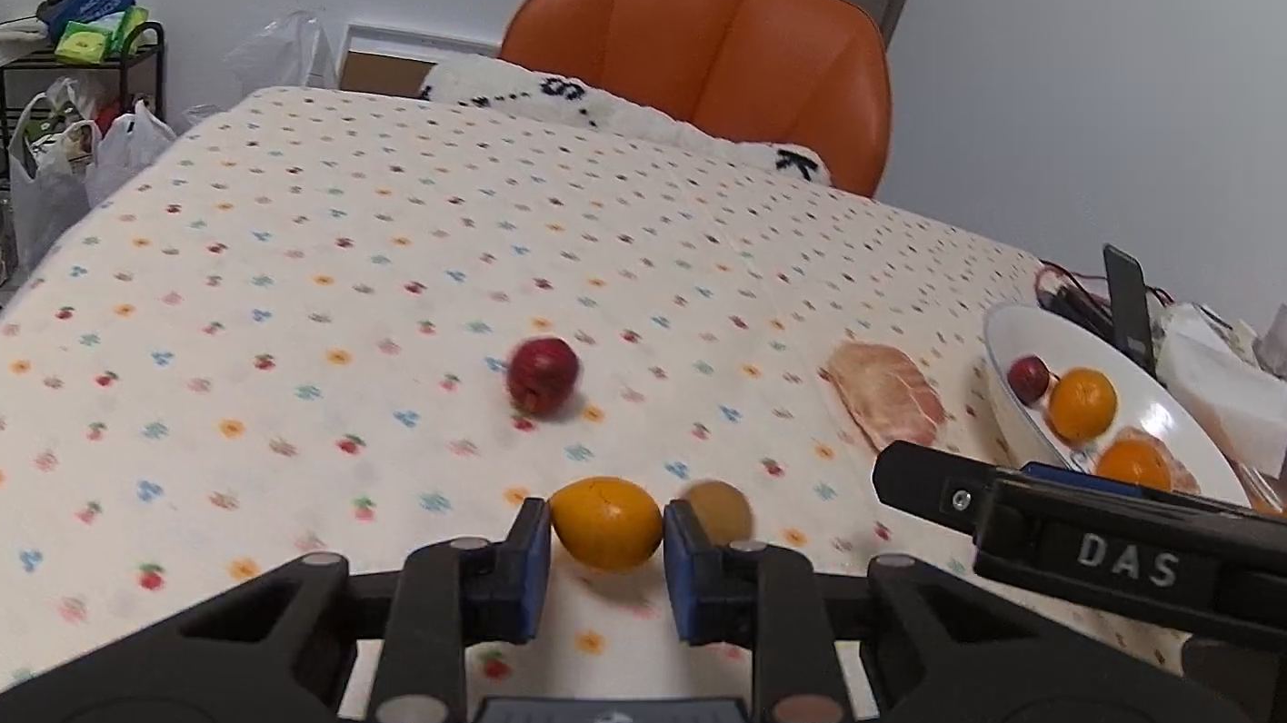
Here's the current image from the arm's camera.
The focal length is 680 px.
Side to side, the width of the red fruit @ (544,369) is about 0.9 inches.
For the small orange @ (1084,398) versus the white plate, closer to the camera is the small orange.
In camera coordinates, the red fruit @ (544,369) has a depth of 8.3 inches.
